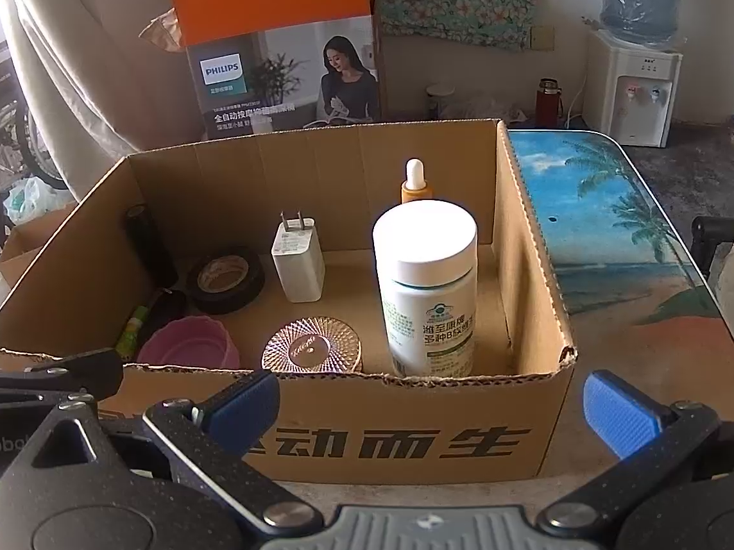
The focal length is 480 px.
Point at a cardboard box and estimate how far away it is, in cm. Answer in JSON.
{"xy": [275, 13], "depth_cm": 91.4}
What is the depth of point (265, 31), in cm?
93.8
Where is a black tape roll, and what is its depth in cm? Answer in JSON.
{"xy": [225, 279], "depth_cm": 37.4}
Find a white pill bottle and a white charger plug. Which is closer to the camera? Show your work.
White pill bottle: at (425, 242), depth ≈ 23.8 cm
White charger plug: at (296, 254), depth ≈ 33.8 cm
Comparison: 23.8 < 33.8
Closer: white pill bottle
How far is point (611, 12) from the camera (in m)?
1.340
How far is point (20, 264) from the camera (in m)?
1.066
